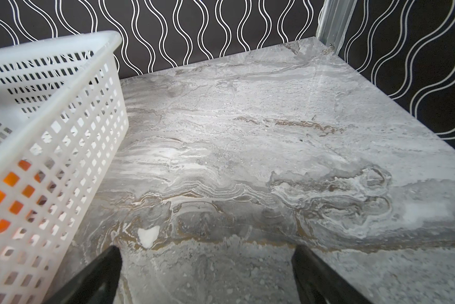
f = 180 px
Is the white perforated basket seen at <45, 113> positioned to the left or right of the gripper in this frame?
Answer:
Left
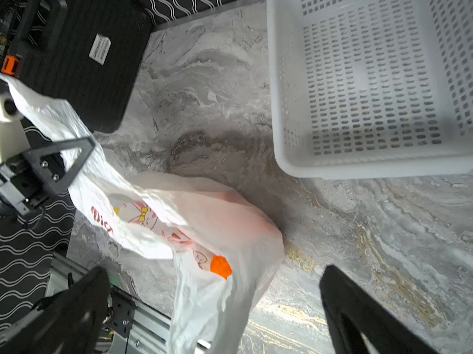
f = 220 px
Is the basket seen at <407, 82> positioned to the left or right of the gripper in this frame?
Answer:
Right
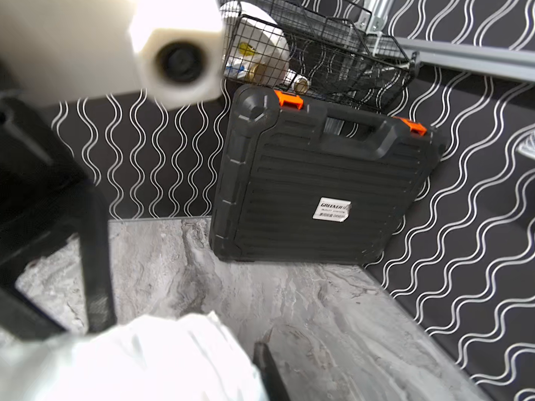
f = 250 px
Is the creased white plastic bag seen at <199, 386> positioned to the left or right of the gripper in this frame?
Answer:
Left
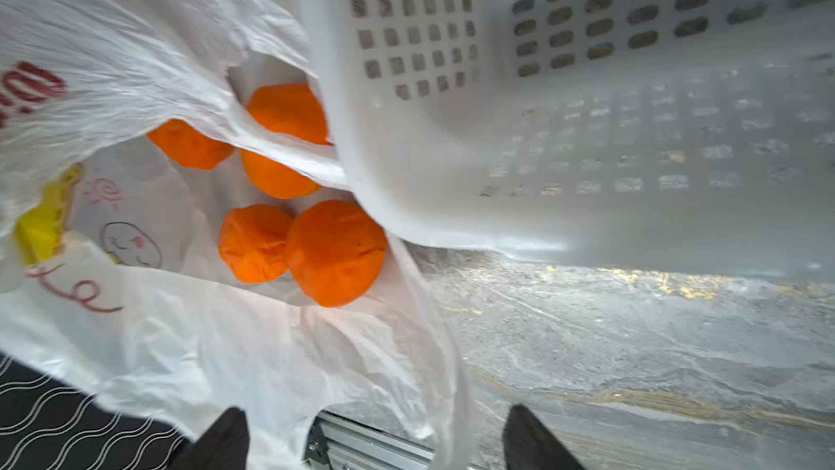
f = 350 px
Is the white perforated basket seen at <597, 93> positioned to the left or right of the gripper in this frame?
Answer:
Right
